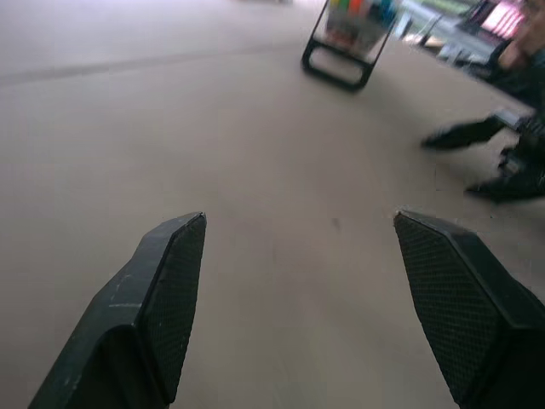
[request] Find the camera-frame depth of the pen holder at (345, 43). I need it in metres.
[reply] The pen holder at (345, 43) sits about 0.37 metres away.
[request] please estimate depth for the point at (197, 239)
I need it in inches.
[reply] I'd estimate 4 inches.
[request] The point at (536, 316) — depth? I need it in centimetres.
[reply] It's roughly 6 centimetres from the lens.
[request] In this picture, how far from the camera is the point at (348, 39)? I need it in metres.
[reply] The point at (348, 39) sits about 0.36 metres away.
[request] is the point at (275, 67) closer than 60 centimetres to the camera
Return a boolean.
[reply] true
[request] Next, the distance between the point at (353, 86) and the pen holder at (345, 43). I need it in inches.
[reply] Estimated: 2 inches.
